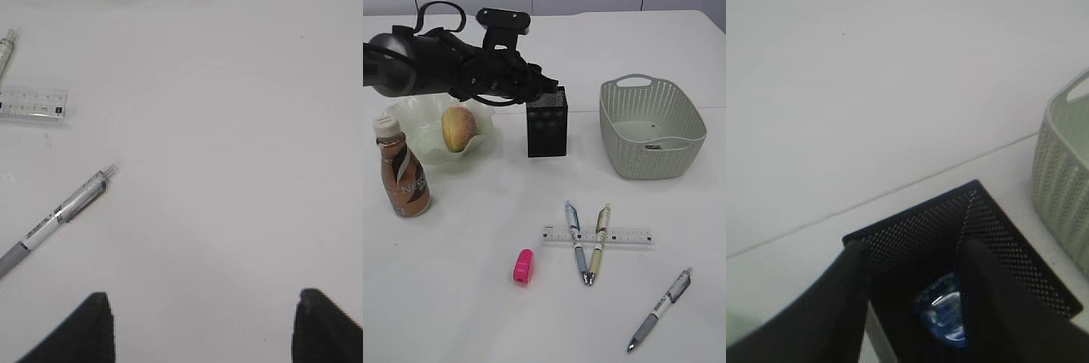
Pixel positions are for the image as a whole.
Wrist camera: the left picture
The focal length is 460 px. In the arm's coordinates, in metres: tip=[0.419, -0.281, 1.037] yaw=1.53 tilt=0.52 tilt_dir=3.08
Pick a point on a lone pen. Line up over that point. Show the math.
Lone pen: at (44, 229)
Going straight down, the gripper lands at: (192, 267)
Gap right in the image ≈ -0.118 m
Gap up in the image ≈ 0.032 m
Image right, in the arm's axes = (cos(yaw), sin(yaw)) = (cos(1.53), sin(1.53)) = (0.041, 0.999)
Image up, in the arm's axes = (-sin(yaw), cos(yaw)) = (-0.999, 0.041)
Move = gap right * image right + gap up * image up = -0.118 * (0.041, 0.999) + 0.032 * (-0.999, 0.041) = (-0.037, -0.117) m
Goal = tip + move = (0.419, -0.281) + (-0.037, -0.117) = (0.382, -0.398) m
Length of the move = sqrt((-0.037)^2 + (-0.117)^2) = 0.123 m
Lined up to begin with (within 0.02 m)? 0.123 >= 0.02, so no
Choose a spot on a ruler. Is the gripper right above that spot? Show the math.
Ruler: at (25, 101)
Going straight down, the gripper lands at: (192, 267)
Gap right in the image ≈ -0.139 m
Gap up in the image ≈ 0.141 m
Image right, in the arm's axes = (cos(yaw), sin(yaw)) = (cos(1.53), sin(1.53)) = (0.041, 0.999)
Image up, in the arm's axes = (-sin(yaw), cos(yaw)) = (-0.999, 0.041)
Move = gap right * image right + gap up * image up = -0.139 * (0.041, 0.999) + 0.141 * (-0.999, 0.041) = (-0.147, -0.133) m
Goal = tip + move = (0.419, -0.281) + (-0.147, -0.133) = (0.272, -0.414) m
Length of the move = sqrt((-0.147)^2 + (-0.133)^2) = 0.198 m
Lined up (within 0.02 m)? 0.198 >= 0.02, so no
